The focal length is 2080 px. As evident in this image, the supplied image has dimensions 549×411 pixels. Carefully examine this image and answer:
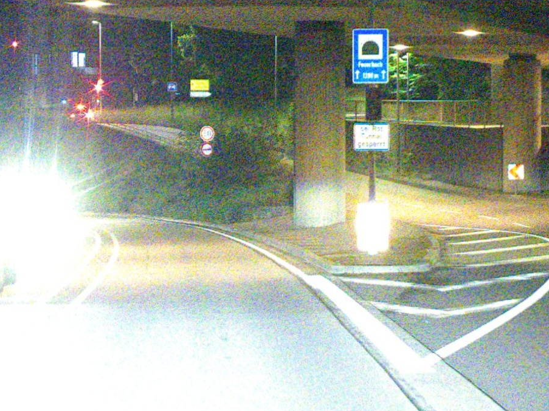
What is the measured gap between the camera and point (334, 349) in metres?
17.8

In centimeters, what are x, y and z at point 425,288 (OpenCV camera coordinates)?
(193, 106, 2672)

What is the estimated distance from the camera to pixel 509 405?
1339cm

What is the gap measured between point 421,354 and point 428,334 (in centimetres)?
185

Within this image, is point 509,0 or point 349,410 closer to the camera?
point 349,410

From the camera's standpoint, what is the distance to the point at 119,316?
22392 millimetres

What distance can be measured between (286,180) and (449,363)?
2128 inches

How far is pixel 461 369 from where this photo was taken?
51.9 feet

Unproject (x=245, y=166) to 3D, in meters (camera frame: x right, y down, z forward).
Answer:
(-1.01, -1.38, 74.03)

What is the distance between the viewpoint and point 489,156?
77.7 meters

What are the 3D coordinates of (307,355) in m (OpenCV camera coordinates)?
(0.27, 1.23, 17.20)

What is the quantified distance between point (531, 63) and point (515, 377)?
57477 mm

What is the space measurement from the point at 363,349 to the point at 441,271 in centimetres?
1317

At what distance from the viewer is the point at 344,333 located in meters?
19.2

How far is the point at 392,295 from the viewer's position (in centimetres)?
2499

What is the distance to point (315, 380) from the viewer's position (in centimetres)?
1522

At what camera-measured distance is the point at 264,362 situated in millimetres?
16639

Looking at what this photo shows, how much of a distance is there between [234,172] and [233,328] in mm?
54766

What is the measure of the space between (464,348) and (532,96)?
5517cm
